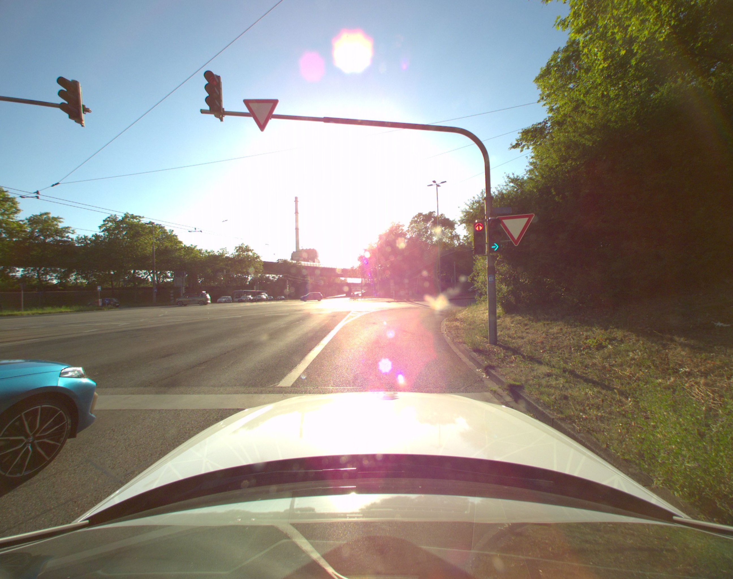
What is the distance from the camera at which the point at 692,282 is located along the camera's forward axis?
590 cm

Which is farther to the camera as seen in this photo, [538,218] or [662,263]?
[538,218]

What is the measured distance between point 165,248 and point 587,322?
70.7 meters

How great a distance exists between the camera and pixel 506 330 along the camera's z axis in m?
7.93

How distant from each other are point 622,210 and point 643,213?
0.40m

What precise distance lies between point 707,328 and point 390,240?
245ft

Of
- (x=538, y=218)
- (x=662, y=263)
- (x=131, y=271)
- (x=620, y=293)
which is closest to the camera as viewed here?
(x=662, y=263)

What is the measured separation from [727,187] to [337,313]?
16274 millimetres

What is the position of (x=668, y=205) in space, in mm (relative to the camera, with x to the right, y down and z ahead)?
(6850, -1881, 6328)

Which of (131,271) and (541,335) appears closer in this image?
(541,335)

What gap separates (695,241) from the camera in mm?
6301

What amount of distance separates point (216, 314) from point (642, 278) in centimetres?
2239

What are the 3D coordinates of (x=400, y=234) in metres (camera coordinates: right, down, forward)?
(8.10, -14.68, 76.91)

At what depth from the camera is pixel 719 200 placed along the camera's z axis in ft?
19.7

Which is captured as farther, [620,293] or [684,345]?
[620,293]

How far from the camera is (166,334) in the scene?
413 inches

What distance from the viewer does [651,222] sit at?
21.1 ft

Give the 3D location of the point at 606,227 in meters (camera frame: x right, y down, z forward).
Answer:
(5.73, -1.45, 6.70)

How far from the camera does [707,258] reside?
230 inches

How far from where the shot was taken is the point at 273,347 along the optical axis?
7.48 metres

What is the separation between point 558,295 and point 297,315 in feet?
44.8

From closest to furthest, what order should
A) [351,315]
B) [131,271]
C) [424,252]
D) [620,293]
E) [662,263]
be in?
[662,263]
[620,293]
[351,315]
[131,271]
[424,252]

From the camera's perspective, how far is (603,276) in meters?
6.47
